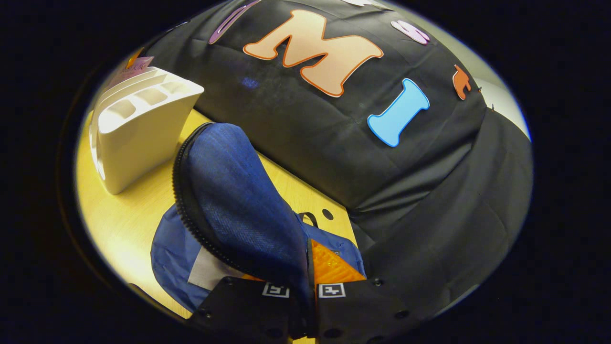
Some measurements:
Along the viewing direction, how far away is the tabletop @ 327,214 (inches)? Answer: 19.3 in
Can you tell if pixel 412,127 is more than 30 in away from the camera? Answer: no
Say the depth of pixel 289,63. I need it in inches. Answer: 12.8 in
